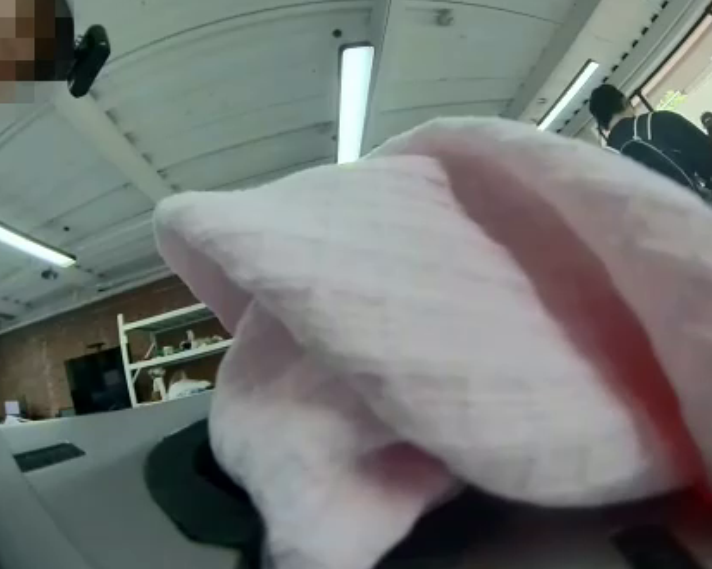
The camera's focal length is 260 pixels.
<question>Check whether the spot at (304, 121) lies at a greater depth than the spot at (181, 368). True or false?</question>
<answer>False</answer>
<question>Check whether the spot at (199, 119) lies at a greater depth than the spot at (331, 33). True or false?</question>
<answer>True</answer>
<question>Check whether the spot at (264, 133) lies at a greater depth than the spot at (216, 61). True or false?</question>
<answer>True</answer>
